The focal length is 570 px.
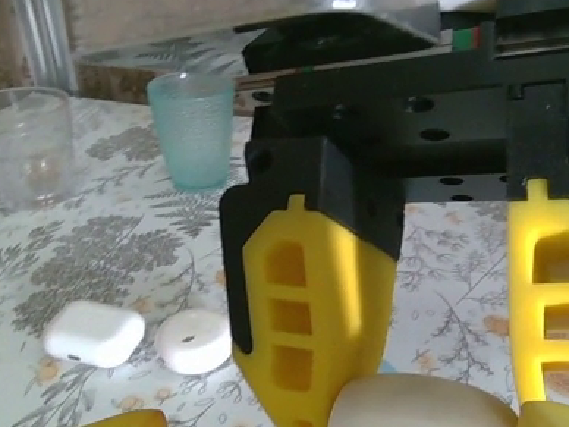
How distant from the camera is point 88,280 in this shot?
0.443 meters

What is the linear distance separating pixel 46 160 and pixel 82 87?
0.358m

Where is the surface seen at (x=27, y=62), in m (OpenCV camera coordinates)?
(-0.347, -0.204, 0.806)

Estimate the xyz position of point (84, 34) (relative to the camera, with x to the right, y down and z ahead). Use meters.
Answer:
(-0.024, -0.022, 0.072)

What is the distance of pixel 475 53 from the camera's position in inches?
4.19

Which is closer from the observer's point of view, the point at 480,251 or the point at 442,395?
the point at 442,395

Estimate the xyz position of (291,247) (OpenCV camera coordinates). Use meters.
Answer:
(0.002, 0.008, 0.127)

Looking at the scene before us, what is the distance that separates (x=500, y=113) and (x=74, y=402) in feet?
1.025

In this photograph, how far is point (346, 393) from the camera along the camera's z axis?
0.382 feet

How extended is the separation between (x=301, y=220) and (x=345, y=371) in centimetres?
3.5

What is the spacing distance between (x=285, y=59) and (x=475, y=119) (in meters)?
0.046

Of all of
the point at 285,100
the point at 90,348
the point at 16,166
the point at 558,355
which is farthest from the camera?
the point at 16,166

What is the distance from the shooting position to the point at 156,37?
2.63 inches

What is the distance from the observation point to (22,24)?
0.780 m

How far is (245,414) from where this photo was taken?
0.331 meters

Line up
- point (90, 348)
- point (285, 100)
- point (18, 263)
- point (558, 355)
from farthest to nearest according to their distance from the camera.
point (18, 263) → point (90, 348) → point (285, 100) → point (558, 355)

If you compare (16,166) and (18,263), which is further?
(16,166)

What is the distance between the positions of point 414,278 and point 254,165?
0.331 meters

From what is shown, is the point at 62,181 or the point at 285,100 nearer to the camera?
the point at 285,100

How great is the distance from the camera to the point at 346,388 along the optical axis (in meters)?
0.119

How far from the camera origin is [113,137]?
672 millimetres

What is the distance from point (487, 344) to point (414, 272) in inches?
3.48

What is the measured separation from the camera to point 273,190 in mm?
126
